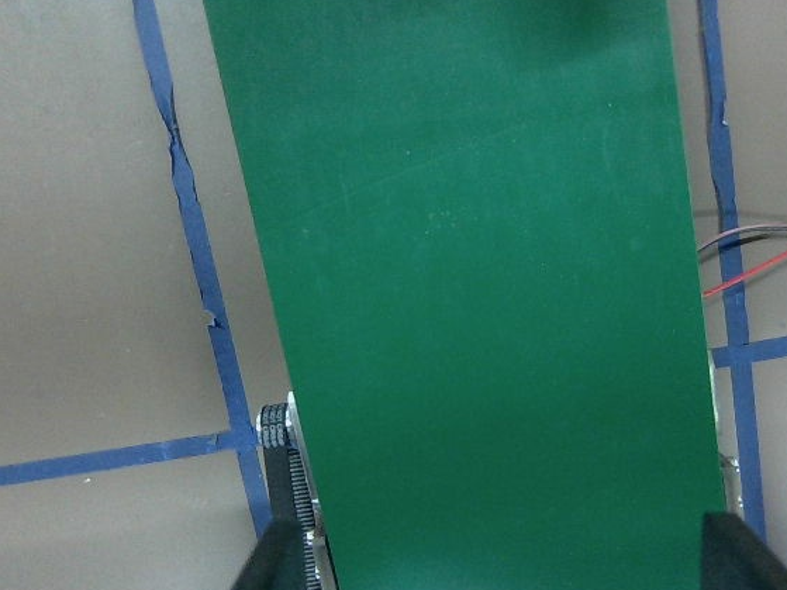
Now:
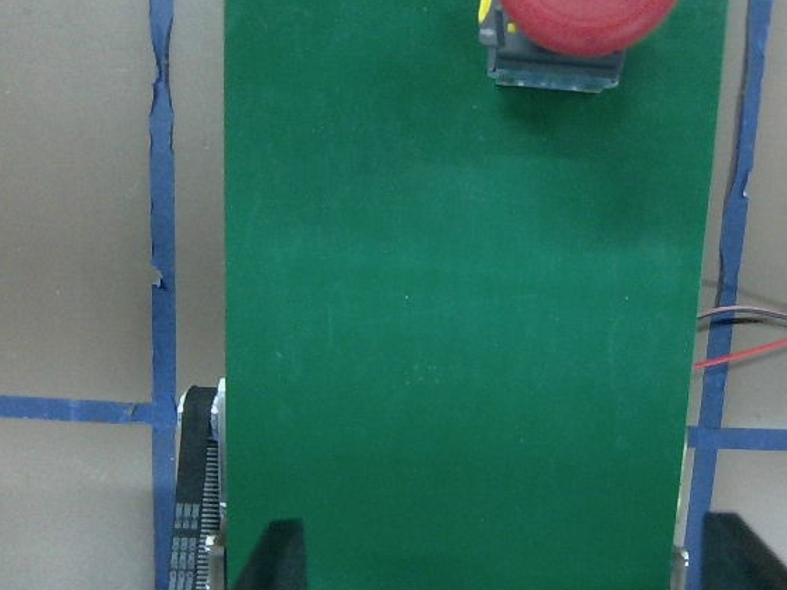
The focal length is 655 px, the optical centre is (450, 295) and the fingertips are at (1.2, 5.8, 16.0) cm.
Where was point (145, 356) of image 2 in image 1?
[216, 390]
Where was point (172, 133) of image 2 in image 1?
[195, 187]
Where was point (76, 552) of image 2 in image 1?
[195, 574]
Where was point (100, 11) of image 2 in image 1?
[108, 95]
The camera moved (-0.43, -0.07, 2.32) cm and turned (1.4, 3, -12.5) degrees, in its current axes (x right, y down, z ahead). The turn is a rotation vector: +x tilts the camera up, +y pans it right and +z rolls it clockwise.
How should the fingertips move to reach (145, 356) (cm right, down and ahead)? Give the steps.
In image 1: (216, 390)
Lens distortion: small
Corrected for the turn = (216, 390) rotated by (-1.4, -3, 12.5) degrees = (159, 350)
Disparity in x = 159 - 145 = 14 px
Pixels from centre = 159 - 450 = -291 px
Depth = (focal length * move right - pixels from centre * move ahead) / disparity = (655 * (-0.43) - (-291) * 2.32) / 14 = (-281.65 - (-675.12)) / 14 = 393.47 / 14 = 28.1 cm
Right of the camera = (x - centre x) * depth / focal length = (145 - 450) * 28.1 / 655 = -13.1 cm
Down from the camera = (y - centre y) * depth / focal length = (356 - 295) * 28.1 / 655 = 2.6 cm
Offset = (right, down, depth) - fingertips = (-13.1, 2.6, 28.1) - (1.2, 5.8, 16.0) = (-14.3, -3.2, 12.1) cm
Between the fingers? no
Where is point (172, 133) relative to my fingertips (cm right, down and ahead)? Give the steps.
In image 1: (195, 187)
Lens distortion: small
Corrected for the turn = (195, 187) rotated by (-1.4, -3, 12.5) degrees = (185, 144)
Disparity in x = 185 - 172 = 13 px
Pixels from centre = 185 - 450 = -265 px
Depth = (focal length * move right - pixels from centre * move ahead) / disparity = (655 * (-0.43) - (-265) * 2.32) / 13 = (-281.65 - (-614.8)) / 13 = 333.15 / 13 = 25.6 cm
Right of the camera = (x - centre x) * depth / focal length = (172 - 450) * 25.6 / 655 = -10.9 cm
Down from the camera = (y - centre y) * depth / focal length = (133 - 295) * 25.6 / 655 = -6.3 cm
Offset = (right, down, depth) - fingertips = (-10.9, -6.3, 25.6) - (1.2, 5.8, 16.0) = (-12.1, -12.1, 9.6) cm
Between the fingers? no
